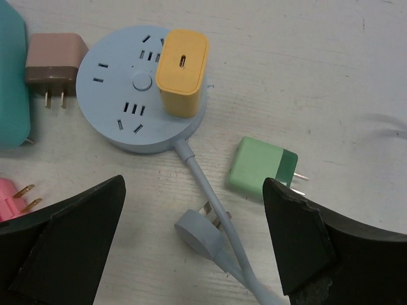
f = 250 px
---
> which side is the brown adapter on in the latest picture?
left
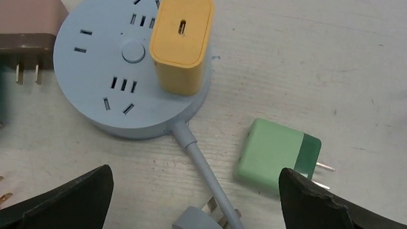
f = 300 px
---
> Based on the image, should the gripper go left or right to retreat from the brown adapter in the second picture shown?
right
